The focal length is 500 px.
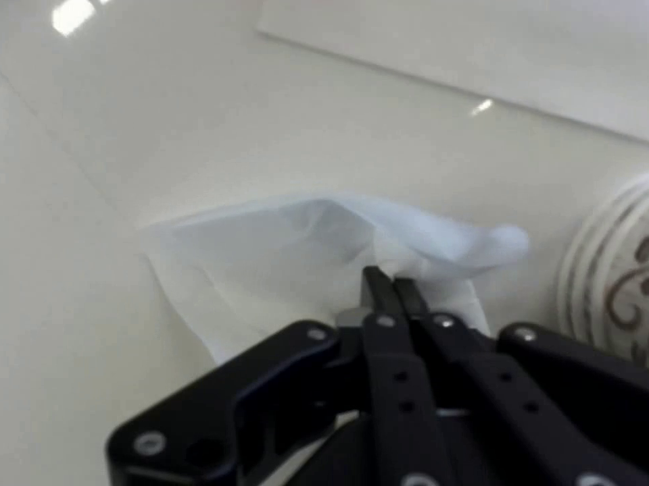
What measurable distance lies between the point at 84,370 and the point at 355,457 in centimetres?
12.3

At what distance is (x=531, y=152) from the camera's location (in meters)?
0.178

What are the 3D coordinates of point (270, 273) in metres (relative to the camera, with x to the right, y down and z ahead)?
(-0.019, 0.011, 0.173)

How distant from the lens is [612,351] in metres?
0.159

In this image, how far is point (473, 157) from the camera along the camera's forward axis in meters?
0.177

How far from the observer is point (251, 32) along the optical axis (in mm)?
167

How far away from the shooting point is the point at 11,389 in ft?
0.549

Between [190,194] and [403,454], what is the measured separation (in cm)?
12.0

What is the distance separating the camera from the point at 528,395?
0.309ft

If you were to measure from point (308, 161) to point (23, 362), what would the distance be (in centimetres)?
12.2

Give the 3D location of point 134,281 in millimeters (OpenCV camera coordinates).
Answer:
(-66, 14, 169)

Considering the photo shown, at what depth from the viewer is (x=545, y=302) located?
0.182 meters

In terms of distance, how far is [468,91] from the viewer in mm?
175

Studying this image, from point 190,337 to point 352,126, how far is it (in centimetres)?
9.3

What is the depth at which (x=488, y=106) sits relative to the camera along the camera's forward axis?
0.576ft

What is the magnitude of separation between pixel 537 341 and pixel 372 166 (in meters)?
0.081

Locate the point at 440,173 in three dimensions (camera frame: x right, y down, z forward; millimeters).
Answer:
(40, -24, 176)

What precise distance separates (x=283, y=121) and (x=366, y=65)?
0.034 m
